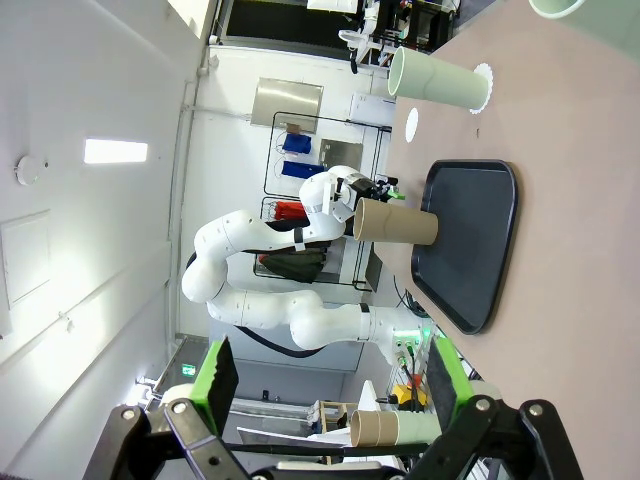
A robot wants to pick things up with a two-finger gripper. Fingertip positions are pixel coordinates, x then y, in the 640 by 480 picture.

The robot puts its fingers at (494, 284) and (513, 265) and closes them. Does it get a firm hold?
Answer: No

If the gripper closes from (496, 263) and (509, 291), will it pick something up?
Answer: Yes

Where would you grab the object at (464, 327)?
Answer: [[495, 267], [511, 284]]

